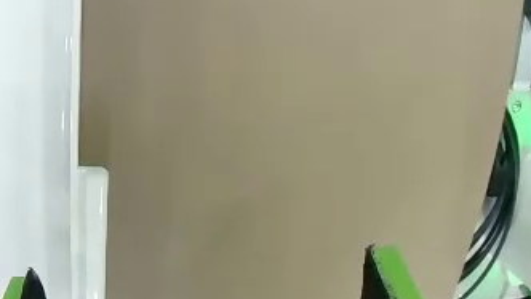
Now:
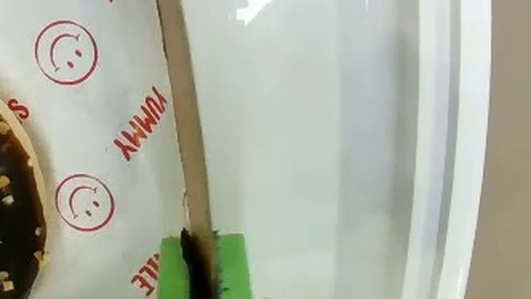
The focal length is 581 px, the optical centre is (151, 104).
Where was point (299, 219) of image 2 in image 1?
out of view
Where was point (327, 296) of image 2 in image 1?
out of view
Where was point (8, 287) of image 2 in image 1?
out of view
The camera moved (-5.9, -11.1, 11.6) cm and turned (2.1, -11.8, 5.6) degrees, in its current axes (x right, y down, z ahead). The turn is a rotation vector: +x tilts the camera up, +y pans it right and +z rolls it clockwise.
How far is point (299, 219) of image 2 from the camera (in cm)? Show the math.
Same point in image 1: out of view, so can't triangulate
Depth by eye ≈ 16.3 cm
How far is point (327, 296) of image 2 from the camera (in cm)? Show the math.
Same point in image 1: out of view, so can't triangulate
Depth by eye ≈ 16.8 cm
